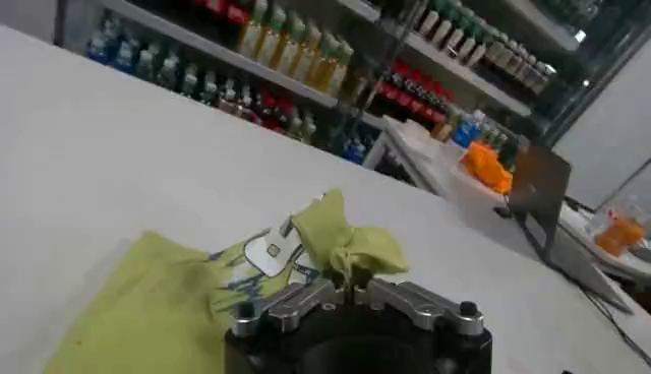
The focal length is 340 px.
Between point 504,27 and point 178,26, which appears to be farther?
point 504,27

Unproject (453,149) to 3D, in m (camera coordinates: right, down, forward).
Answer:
(0.396, -0.129, 1.050)

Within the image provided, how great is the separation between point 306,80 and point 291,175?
2.895ft

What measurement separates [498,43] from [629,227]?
3.046ft

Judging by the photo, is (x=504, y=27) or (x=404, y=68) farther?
(x=504, y=27)

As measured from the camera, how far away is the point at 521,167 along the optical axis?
102.8 cm

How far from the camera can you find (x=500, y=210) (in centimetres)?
98.8

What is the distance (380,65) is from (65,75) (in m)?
1.00

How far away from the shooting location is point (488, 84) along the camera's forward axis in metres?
1.54

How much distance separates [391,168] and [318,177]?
108.5cm

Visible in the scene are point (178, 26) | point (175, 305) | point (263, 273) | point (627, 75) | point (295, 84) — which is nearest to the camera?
point (175, 305)

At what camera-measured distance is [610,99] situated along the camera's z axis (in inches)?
104.99

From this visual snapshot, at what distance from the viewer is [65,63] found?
18.28 inches

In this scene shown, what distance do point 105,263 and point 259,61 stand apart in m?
1.11

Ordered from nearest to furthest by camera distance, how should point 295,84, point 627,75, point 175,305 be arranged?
point 175,305, point 295,84, point 627,75

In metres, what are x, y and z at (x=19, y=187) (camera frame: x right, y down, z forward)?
(-0.257, -0.003, 0.279)

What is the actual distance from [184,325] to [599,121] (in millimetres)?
3498

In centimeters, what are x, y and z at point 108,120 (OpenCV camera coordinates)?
(-26.9, -8.7, 41.1)

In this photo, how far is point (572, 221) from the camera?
151.2 cm

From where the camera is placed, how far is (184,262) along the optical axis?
11.60 inches

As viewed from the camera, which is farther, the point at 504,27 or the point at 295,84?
the point at 504,27

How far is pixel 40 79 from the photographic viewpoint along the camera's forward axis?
0.41m

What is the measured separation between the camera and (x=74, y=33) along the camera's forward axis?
1.04 meters
